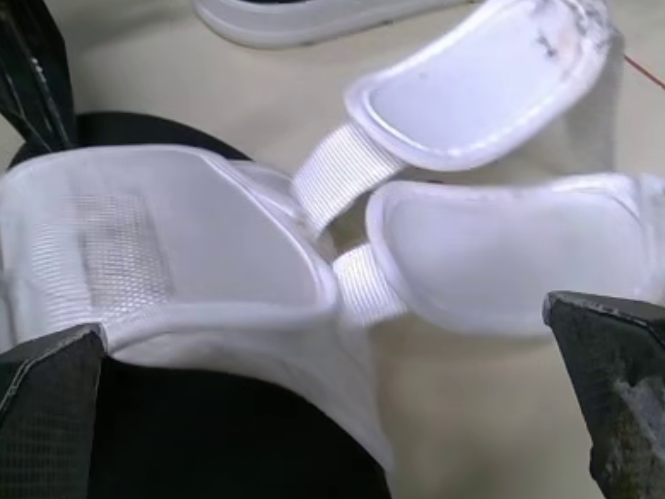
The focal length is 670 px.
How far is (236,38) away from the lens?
27.2cm

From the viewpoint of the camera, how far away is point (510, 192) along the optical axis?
7.16 inches

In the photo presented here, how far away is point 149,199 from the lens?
162 mm

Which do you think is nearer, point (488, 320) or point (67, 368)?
point (67, 368)

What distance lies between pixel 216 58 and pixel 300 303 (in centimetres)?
14.9

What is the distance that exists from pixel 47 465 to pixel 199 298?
65 millimetres

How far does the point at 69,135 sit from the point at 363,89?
0.09m

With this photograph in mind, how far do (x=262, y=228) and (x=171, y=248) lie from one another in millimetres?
29

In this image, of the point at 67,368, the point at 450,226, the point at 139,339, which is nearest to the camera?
the point at 67,368

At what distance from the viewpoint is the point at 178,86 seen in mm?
255

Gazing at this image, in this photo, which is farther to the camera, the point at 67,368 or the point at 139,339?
the point at 139,339

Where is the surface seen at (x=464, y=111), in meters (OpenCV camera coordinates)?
(0.036, -0.037, 0.187)

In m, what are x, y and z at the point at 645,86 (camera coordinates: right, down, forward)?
(0.127, -0.066, 0.283)

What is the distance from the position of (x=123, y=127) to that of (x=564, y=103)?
0.455ft

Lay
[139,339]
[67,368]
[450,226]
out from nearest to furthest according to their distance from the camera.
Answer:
[67,368] → [139,339] → [450,226]

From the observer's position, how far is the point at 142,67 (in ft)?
0.85

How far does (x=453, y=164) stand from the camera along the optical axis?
0.18 metres

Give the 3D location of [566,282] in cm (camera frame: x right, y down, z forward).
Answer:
(5.7, 0.8, 16.6)

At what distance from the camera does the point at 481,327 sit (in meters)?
0.15

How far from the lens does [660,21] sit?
31.3cm

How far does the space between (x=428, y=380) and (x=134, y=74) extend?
0.531 ft

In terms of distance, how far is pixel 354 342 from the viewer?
16.4cm
